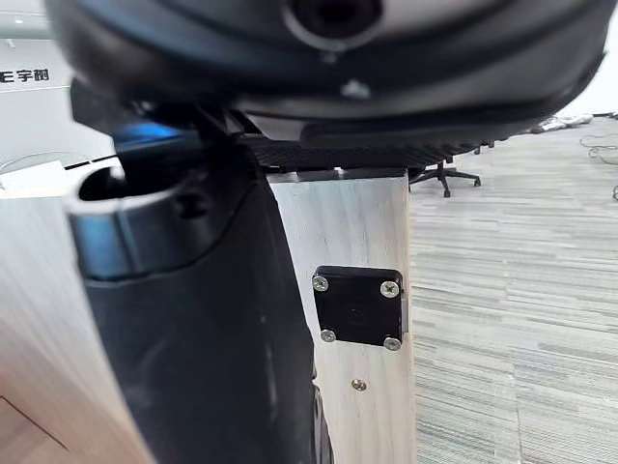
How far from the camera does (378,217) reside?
0.130m

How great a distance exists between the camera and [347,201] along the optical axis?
5.10 inches

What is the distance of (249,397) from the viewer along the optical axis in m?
0.061

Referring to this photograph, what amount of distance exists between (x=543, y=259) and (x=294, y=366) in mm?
1659

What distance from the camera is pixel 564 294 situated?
1137 millimetres

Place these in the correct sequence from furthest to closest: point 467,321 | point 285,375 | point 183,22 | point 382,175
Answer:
point 467,321 → point 382,175 → point 285,375 → point 183,22

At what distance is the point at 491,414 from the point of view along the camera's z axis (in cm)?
81.9

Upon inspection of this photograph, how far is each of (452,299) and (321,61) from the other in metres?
1.354

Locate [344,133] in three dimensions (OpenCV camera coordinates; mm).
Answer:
(6, -23, 63)

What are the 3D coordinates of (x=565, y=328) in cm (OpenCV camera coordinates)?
(87.6, 31.0, 100.6)

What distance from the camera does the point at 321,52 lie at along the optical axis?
0.045m

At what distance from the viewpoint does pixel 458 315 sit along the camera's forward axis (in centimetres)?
115.2

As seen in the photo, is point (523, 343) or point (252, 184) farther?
point (523, 343)

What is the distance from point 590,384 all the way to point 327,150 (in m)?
1.186

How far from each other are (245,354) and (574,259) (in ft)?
5.621

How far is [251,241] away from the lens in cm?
6.2

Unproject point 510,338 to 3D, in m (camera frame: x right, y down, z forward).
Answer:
(0.685, 0.348, 1.015)

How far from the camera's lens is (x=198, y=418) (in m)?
0.059

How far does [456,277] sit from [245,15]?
1.476 meters

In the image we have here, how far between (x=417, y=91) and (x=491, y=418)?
104.0cm

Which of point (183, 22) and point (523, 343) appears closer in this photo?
point (183, 22)

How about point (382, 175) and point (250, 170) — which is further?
point (382, 175)

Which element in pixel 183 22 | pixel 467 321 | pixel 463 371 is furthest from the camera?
pixel 467 321
